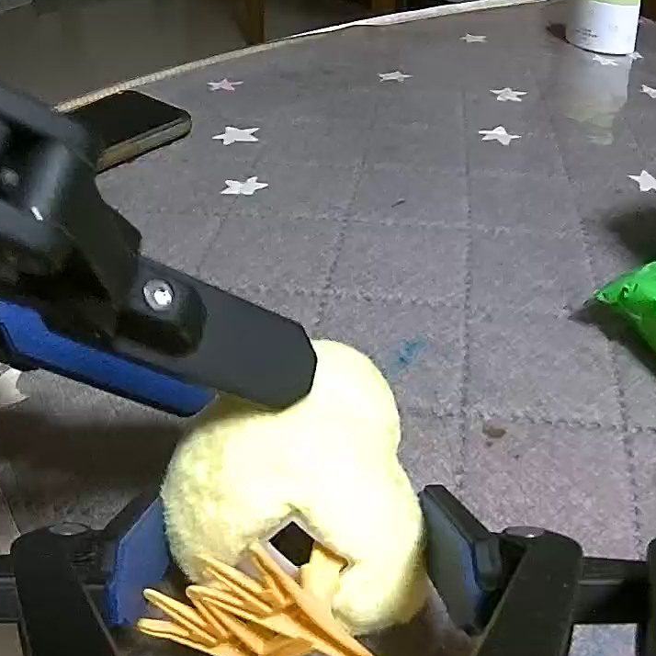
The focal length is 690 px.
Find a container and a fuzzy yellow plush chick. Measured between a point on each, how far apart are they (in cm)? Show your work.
Container: pixel (604, 15), depth ≈ 47.2 cm
Fuzzy yellow plush chick: pixel (251, 470), depth ≈ 11.9 cm
Offset across the image ≈ 38.3 cm
Depth offset = 47.2 - 11.9 = 35.3 cm
Distance = √(offset across the image² + depth offset²) = √(38.3² + 35.3²) = 52.1 cm
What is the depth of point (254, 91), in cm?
42.4
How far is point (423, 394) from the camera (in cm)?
21.7
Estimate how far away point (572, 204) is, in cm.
30.5
